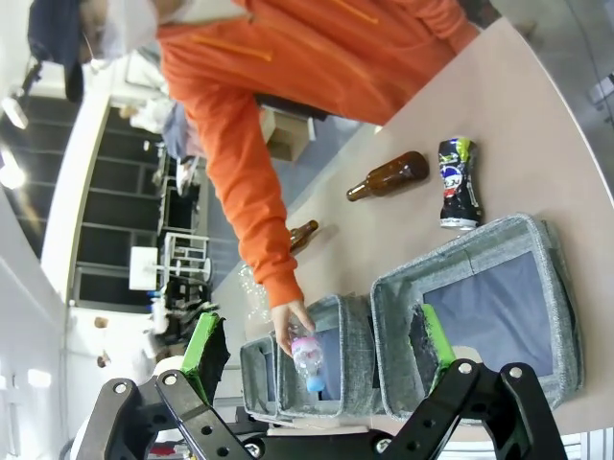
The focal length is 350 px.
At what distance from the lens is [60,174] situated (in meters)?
4.591

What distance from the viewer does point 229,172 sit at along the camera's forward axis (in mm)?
646

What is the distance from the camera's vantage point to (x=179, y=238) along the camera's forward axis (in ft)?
15.420

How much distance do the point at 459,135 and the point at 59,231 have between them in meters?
5.556

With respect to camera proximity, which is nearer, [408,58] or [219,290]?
[408,58]

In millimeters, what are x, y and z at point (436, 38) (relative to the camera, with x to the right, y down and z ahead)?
(223, -345, 512)

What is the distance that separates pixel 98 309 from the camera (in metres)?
4.333

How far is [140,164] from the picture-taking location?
5.748 meters

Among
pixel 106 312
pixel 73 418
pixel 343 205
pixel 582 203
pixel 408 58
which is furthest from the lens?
pixel 106 312

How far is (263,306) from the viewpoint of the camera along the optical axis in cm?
113.8

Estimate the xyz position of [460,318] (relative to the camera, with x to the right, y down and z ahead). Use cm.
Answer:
(22.3, 12.0, 47.0)

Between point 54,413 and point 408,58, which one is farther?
point 54,413

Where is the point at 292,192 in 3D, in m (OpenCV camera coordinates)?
(-0.132, -0.387, 2.995)

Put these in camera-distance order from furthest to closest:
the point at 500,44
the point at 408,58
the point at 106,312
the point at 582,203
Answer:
the point at 106,312 > the point at 408,58 > the point at 500,44 > the point at 582,203

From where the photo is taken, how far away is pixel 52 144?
15.123 ft

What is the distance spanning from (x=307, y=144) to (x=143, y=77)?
3.900 metres

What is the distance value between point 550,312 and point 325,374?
553 millimetres

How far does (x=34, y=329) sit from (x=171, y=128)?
2523 mm

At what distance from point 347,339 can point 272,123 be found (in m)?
2.403

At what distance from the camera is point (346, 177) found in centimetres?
79.3

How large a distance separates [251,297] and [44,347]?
11.153ft

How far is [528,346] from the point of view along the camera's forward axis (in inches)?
14.30

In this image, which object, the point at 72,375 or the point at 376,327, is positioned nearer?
the point at 376,327
